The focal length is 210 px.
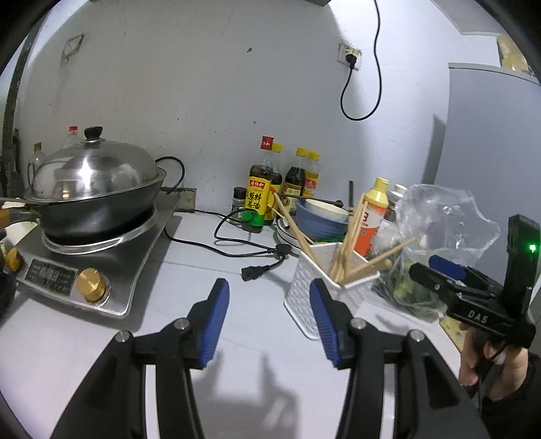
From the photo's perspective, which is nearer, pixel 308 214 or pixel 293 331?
pixel 293 331

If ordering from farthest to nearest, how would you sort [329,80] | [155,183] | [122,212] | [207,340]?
[329,80] > [155,183] > [122,212] > [207,340]

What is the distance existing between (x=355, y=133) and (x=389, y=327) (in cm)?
62.0

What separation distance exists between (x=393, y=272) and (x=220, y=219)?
1.624ft

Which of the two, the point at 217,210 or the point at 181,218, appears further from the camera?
the point at 217,210

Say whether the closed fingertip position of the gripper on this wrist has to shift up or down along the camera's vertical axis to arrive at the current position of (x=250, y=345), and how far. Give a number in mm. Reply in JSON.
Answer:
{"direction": "down", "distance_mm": 130}

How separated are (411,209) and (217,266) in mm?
385

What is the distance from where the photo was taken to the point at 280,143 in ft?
1.975

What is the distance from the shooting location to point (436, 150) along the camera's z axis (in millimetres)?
731

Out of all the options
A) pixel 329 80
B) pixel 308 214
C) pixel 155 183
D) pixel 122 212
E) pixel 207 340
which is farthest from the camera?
pixel 329 80

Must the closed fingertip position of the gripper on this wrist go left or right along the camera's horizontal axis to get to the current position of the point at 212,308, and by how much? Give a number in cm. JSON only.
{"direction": "left", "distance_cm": 2.6}

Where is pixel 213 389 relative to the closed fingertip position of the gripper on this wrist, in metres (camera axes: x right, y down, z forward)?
(-0.066, 0.158, 0.058)

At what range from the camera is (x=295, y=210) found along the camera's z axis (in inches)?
24.38

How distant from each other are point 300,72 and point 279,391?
2.494ft

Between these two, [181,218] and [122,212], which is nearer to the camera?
[122,212]

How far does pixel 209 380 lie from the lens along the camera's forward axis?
200 mm

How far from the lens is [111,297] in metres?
0.196

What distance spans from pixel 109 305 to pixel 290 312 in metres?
0.277

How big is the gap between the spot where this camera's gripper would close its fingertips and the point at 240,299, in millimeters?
235

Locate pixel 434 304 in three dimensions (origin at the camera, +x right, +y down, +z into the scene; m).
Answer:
(0.342, 0.153, 0.302)

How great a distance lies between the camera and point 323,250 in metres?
0.332

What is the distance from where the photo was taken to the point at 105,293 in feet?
0.637

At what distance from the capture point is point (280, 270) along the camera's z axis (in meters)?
0.443

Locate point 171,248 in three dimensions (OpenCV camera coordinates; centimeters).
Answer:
(-22.0, 4.3, 43.3)

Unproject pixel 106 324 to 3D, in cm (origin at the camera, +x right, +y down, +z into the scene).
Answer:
(-24.6, 14.4, 21.8)

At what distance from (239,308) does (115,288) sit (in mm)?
199

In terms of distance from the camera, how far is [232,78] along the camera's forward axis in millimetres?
480
